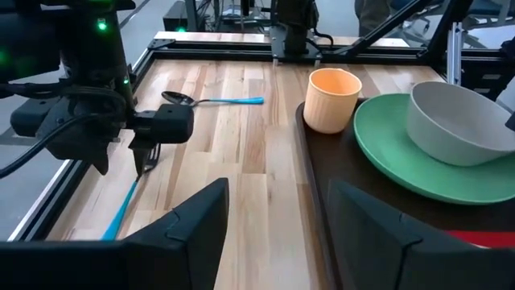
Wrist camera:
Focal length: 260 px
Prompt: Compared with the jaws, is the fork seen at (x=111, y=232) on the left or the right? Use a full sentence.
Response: Horizontally, the fork seen at (x=111, y=232) is offset from the gripper to the left.

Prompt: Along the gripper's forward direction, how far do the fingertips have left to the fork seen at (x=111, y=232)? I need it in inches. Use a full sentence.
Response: Moving straight along its axis, the tool tip reaches the level of the fork seen at (x=111, y=232) after 6.7 inches.

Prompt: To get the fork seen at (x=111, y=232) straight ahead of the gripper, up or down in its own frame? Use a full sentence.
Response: To aim directly at the fork seen at (x=111, y=232), the end effector must shift, in its own frame, down.

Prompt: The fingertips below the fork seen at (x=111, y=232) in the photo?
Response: No.

